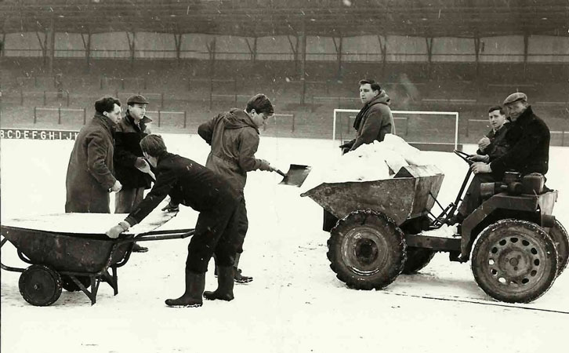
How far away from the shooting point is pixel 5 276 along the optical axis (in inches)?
239

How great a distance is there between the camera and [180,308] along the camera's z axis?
5219mm

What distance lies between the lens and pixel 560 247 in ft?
21.1

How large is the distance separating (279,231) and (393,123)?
243 cm

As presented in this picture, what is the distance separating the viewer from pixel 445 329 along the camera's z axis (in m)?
4.90

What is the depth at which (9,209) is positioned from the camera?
32.1 ft

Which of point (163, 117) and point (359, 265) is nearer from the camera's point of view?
point (359, 265)

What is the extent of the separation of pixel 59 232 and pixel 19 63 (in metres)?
28.7

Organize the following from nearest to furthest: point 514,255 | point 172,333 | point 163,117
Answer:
point 172,333
point 514,255
point 163,117

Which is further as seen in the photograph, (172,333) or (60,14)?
(60,14)

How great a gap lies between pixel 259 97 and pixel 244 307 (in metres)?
1.76

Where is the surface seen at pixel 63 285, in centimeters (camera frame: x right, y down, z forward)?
(-173, 85, 558)

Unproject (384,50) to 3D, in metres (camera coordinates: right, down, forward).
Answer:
(4.14, -5.21, 29.44)

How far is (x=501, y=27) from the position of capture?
93.0 feet

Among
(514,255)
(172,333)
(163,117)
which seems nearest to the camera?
(172,333)

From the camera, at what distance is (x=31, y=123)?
88.8ft

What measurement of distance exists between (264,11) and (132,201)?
21.5 m

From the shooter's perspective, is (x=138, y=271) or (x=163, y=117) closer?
(x=138, y=271)

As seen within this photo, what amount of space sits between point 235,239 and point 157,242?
112 inches

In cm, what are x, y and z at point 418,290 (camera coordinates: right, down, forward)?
(117, 99, 616)

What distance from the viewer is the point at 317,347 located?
14.4 ft

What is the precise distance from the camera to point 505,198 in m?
5.78

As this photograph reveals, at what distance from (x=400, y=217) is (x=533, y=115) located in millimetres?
1407
